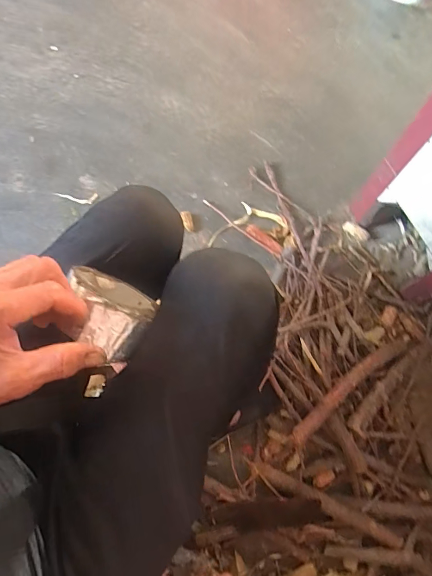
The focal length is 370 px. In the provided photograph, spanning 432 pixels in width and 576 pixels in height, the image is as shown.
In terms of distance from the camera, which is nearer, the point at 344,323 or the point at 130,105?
the point at 344,323

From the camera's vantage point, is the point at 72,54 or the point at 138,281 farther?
the point at 72,54

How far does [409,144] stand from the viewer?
2.287 feet

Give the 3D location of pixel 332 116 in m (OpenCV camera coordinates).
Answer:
(0.336, -0.496, 1.066)

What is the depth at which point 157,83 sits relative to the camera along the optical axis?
1.10 m

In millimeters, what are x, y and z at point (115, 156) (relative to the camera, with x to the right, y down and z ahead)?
(-282, -369, 1034)

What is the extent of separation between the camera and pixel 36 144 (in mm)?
1037

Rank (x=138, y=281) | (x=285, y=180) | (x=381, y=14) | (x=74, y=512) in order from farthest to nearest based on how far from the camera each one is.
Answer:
(x=381, y=14)
(x=285, y=180)
(x=138, y=281)
(x=74, y=512)

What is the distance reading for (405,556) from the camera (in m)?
0.69

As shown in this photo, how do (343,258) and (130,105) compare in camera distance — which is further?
(130,105)

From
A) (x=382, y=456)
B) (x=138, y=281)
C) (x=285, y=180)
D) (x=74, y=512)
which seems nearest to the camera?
(x=74, y=512)

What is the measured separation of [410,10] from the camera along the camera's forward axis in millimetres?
1213

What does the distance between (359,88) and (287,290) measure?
0.66 metres

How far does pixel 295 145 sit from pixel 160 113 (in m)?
0.40

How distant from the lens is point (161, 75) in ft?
3.63

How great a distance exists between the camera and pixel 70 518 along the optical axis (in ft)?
1.07

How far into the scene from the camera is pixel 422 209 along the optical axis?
750 mm

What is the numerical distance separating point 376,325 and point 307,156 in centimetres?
50.5

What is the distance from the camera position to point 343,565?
0.74m

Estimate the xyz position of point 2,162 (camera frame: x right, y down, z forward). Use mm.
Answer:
(-590, -348, 1019)

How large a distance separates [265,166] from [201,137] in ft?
0.67

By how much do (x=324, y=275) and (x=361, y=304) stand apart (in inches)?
4.28

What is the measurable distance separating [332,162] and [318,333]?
1.590ft
